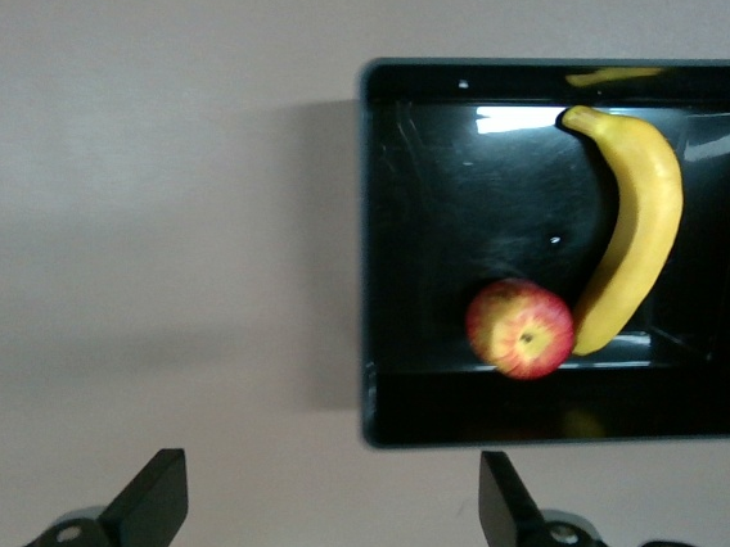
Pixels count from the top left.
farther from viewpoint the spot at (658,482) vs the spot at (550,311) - the spot at (658,482)
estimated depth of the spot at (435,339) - 16 inches
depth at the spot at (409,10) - 14 inches
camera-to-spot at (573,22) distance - 14 inches
